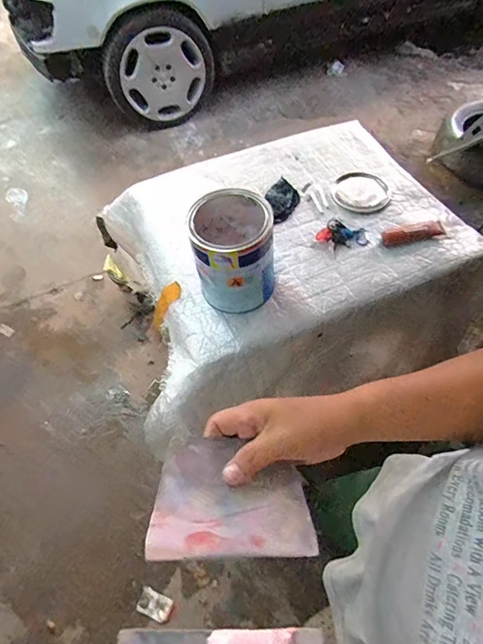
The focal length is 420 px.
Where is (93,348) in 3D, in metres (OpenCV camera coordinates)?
(-0.624, 0.110, 1.764)

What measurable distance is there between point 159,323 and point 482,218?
169.5cm

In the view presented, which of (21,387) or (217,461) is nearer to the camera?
(217,461)

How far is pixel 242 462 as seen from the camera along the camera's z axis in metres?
0.37

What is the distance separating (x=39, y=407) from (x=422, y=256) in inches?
57.96

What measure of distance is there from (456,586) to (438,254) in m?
0.81

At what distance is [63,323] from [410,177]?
57.74 inches

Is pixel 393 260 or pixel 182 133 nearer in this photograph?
pixel 393 260

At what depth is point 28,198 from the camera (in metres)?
2.33

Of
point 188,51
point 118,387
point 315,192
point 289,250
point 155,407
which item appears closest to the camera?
point 155,407

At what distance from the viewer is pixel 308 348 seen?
3.457 feet

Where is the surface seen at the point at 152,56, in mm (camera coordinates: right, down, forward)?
(-507, -1515, 2380)

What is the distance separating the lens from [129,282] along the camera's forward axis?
1598 millimetres

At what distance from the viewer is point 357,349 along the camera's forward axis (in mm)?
1100

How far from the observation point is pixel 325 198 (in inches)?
42.78

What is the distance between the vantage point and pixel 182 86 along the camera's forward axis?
8.463 ft

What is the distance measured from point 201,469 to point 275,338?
548 mm

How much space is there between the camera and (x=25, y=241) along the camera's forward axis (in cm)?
222.2

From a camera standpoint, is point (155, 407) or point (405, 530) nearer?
point (405, 530)

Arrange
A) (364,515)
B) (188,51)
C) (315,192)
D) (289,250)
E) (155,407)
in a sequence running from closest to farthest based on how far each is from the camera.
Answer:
1. (364,515)
2. (155,407)
3. (289,250)
4. (315,192)
5. (188,51)

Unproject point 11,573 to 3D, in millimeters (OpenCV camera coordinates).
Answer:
(-734, 802, 1341)

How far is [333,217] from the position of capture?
103.7 centimetres

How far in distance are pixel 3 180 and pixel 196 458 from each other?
2601 millimetres
